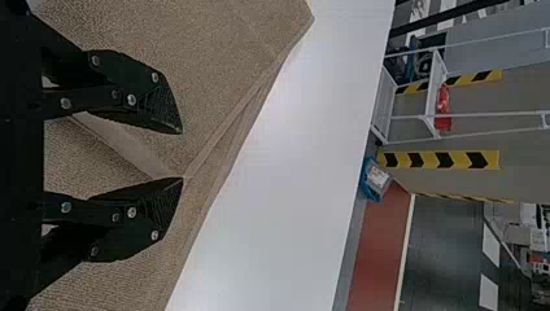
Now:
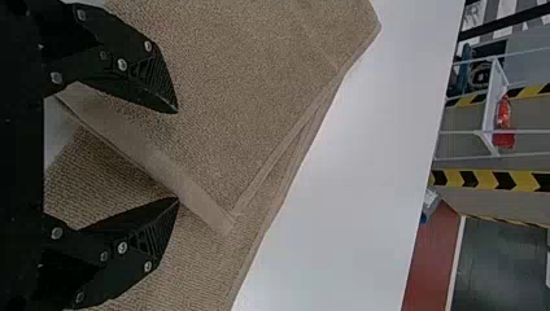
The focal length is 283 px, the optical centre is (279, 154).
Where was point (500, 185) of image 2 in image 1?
[441, 164]
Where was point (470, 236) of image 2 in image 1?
[419, 212]
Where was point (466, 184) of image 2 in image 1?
[413, 165]
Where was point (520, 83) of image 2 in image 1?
[457, 72]
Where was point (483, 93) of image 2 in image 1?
[426, 81]
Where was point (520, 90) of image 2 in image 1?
[457, 78]
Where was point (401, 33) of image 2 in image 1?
[336, 25]
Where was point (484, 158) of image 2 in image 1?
[427, 140]
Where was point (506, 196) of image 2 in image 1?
[446, 173]
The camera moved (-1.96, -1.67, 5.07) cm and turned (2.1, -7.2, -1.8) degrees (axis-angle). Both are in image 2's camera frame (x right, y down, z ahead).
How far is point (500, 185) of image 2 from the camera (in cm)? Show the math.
Same point in image 1: (441, 164)
Lens distortion: small
Without the rotation = (441, 164) rotated by (-2.1, 7.2, 1.8) degrees = (492, 182)
Disparity in x = 492 − 500 = -8 px, too small to triangulate
Estimated depth ≈ 175.0 cm
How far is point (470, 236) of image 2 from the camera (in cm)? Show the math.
Same point in image 1: (419, 212)
Lens distortion: small
Without the rotation = (419, 212) rotated by (-2.1, 7.2, 1.8) degrees = (466, 233)
Disparity in x = 466 − 470 = -4 px, too small to triangulate
Estimated depth ≈ 269.7 cm
